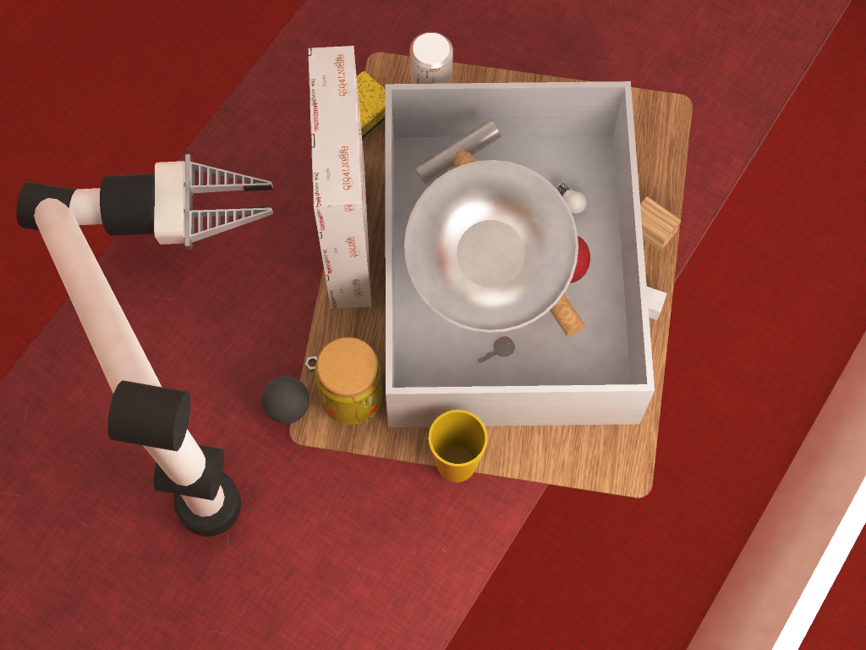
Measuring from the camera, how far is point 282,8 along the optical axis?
2804mm

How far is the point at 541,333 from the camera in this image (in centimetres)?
172.6

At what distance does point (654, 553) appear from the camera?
239.4 centimetres

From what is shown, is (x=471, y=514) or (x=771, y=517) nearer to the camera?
(x=471, y=514)

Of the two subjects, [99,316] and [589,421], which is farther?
[589,421]

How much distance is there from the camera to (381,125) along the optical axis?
72.38 inches

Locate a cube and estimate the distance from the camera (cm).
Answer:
(654,302), 171.6 cm

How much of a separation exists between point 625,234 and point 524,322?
224mm

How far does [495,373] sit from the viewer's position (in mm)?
1707

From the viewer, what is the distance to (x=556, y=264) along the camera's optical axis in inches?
64.35

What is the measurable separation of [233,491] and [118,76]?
1.363m

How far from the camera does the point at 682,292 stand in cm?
257.5

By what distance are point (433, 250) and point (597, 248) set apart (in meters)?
0.238

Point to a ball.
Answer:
(285, 399)

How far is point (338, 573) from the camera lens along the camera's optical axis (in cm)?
162.0

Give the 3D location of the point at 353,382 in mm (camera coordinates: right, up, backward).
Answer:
(-89, -64, -1591)

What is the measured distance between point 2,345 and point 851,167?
1605 millimetres

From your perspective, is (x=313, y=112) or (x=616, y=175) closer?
(x=313, y=112)

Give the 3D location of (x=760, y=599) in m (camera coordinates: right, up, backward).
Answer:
(0.385, -0.322, -1.659)
